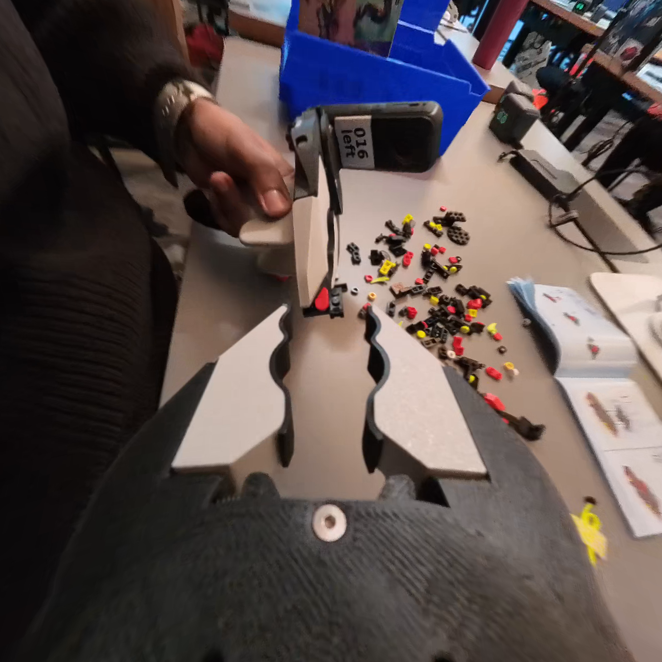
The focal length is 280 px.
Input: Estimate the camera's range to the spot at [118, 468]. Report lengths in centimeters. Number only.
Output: 6.2
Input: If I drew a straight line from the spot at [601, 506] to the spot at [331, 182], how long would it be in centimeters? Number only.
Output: 34.0
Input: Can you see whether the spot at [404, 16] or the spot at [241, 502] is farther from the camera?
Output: spot at [404, 16]
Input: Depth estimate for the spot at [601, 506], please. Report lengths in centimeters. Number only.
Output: 22.8
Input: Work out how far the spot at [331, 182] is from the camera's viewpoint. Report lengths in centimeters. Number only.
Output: 20.9
